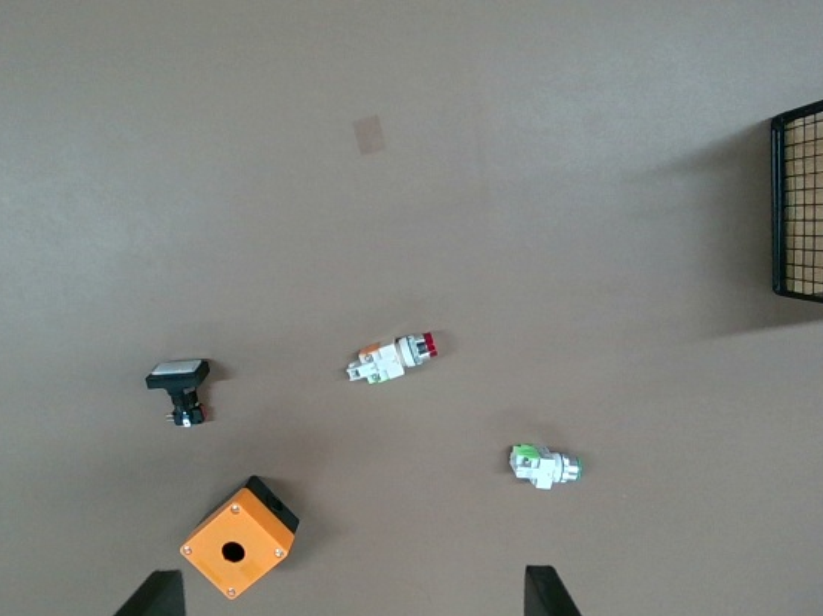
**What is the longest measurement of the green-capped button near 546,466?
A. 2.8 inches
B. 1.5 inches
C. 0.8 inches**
A

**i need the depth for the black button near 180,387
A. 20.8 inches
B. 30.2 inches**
A

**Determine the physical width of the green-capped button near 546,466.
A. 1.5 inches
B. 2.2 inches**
A

